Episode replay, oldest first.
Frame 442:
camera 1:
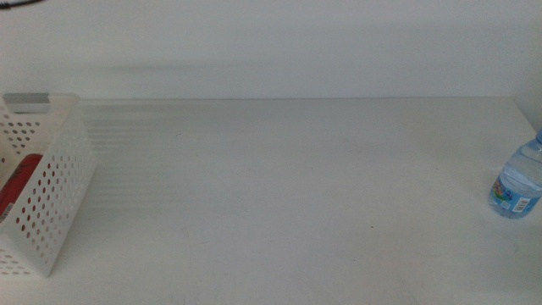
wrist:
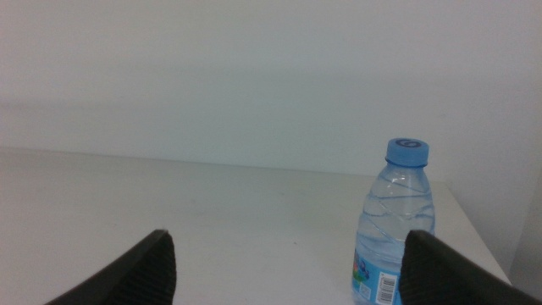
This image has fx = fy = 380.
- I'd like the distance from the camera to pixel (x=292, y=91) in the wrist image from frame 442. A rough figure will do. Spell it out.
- Sixty-two centimetres.
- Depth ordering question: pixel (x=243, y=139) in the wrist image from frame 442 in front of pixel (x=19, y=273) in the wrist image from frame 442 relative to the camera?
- No.
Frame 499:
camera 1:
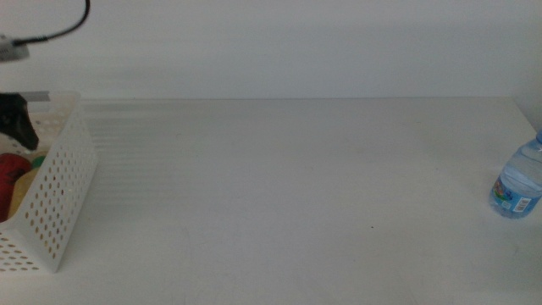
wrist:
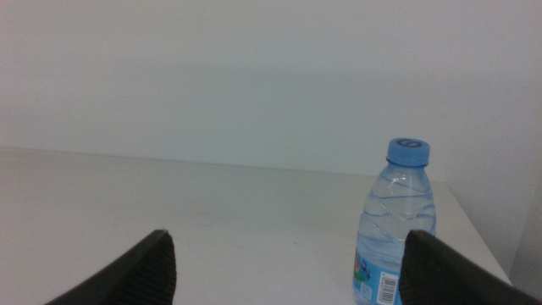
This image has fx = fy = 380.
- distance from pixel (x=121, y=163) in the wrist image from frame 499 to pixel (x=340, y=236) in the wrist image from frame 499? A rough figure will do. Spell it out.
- Thirty-nine centimetres.
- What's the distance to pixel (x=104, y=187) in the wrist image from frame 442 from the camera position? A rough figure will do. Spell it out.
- Fifty-seven centimetres.
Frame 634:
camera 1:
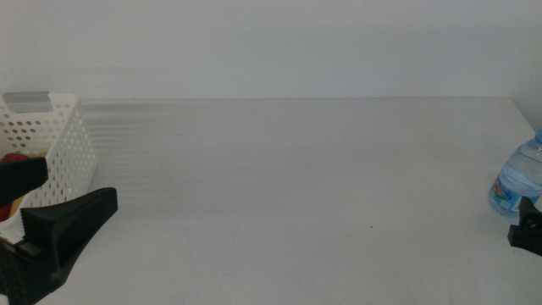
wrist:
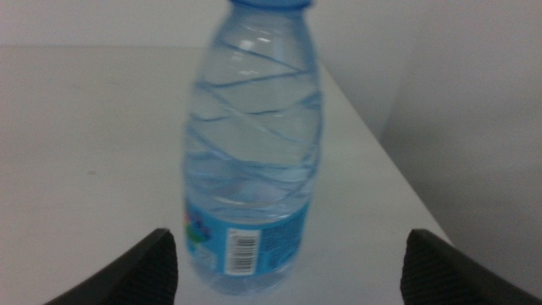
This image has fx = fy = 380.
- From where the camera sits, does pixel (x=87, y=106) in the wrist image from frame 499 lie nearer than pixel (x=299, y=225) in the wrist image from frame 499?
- No.
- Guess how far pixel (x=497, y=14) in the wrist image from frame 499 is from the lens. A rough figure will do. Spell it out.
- Fifty-four centimetres.
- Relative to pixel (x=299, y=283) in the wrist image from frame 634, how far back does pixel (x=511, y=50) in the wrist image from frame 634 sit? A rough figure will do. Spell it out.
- Seventeen centimetres.
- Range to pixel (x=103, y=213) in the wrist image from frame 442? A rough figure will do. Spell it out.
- Fifty centimetres.
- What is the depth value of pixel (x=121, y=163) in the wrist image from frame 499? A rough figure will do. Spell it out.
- Sixty-six centimetres.
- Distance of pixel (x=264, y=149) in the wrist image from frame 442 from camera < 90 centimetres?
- Yes.
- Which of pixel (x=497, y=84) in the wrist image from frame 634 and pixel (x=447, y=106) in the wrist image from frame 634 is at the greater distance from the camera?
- Pixel (x=447, y=106) in the wrist image from frame 634.
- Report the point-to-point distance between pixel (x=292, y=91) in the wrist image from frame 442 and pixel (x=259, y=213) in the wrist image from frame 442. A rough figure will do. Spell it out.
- Twenty-one centimetres.
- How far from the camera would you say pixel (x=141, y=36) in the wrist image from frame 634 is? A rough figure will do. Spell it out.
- Forty-five centimetres.
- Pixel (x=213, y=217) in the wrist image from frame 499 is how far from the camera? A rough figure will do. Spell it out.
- Fifty-one centimetres.
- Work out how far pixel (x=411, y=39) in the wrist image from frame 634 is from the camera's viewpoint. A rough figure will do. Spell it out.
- Fifty-four centimetres.
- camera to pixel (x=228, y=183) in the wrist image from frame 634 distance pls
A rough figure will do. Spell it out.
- Sixteen centimetres.
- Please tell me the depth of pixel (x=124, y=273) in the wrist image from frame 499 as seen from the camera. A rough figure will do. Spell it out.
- Nine centimetres.
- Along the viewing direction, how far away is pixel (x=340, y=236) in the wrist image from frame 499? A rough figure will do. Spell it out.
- Forty-eight centimetres.
